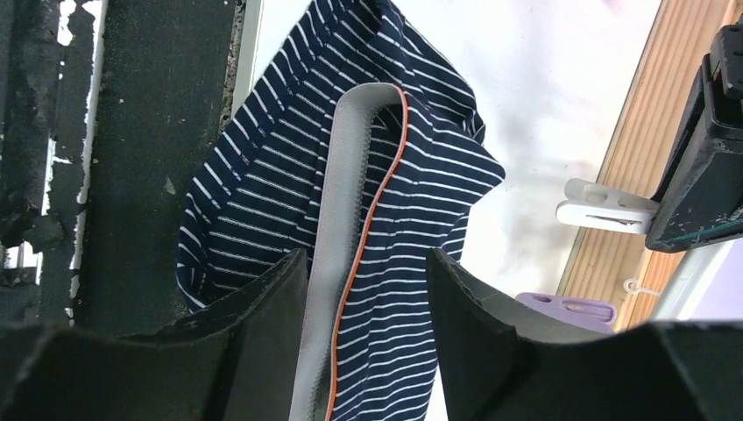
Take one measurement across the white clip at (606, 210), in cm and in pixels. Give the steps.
Physical span: about 2.3 cm
Edge pixels: (602, 228), (612, 189)
Apparent span = sqrt((612 - 602)^2 + (228 - 189)^2) = 40 px
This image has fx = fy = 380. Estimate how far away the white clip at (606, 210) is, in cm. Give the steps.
Distance from the camera = focal length * physical span / apparent span = 380 * 2.3 / 40 = 21.8 cm
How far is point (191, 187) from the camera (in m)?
0.137
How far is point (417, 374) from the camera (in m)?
0.213
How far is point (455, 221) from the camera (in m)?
0.199
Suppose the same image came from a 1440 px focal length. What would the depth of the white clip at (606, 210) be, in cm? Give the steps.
Distance from the camera = focal length * physical span / apparent span = 1440 * 2.3 / 40 = 82.8 cm
